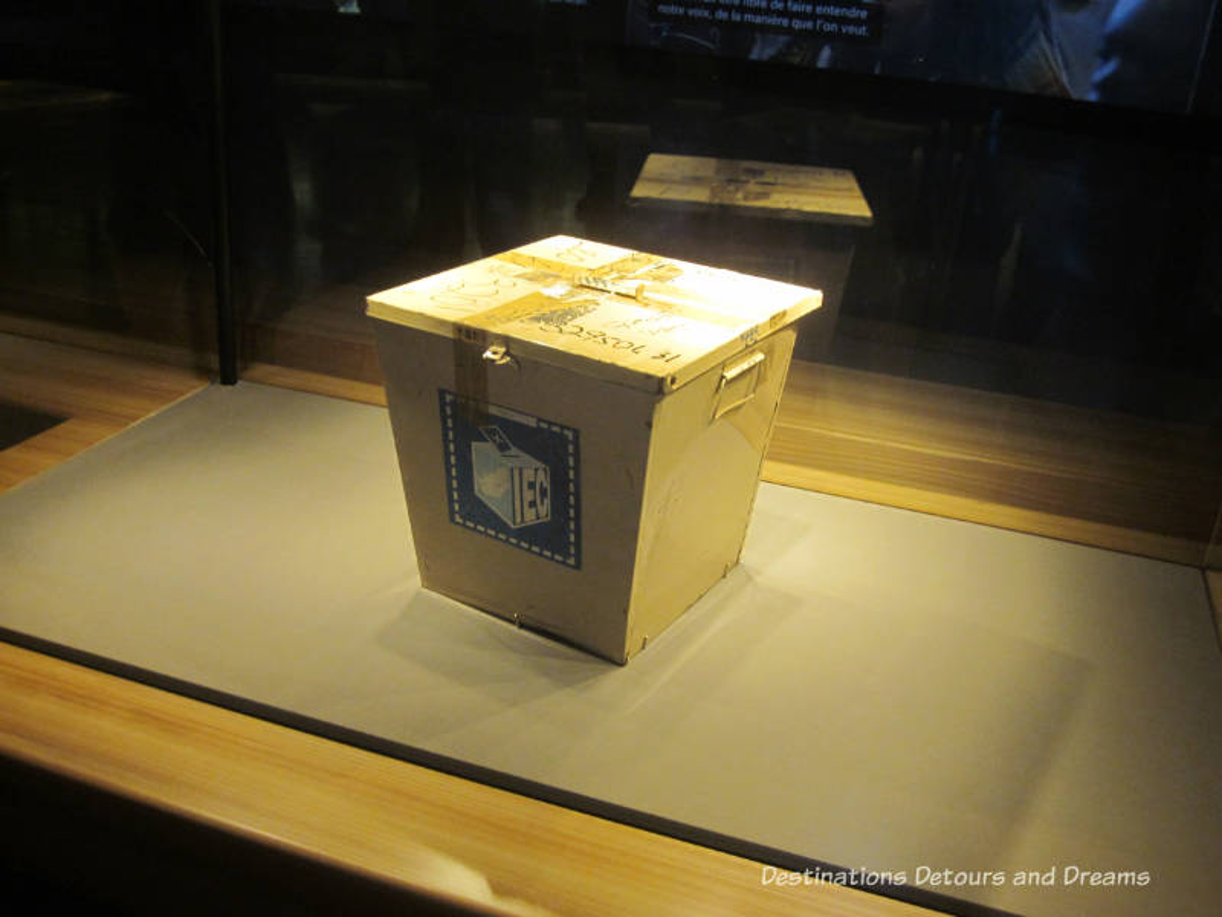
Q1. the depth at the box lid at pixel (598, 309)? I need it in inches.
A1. Approximately 77.5 in

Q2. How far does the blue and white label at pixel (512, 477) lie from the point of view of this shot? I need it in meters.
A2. Approximately 1.957 m

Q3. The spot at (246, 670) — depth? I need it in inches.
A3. Approximately 78.2 in

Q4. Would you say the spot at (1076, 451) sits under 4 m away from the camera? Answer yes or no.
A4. Yes

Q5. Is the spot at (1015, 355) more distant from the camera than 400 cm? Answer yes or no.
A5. No

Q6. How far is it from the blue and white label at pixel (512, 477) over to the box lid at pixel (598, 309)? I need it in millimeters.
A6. Approximately 225 mm

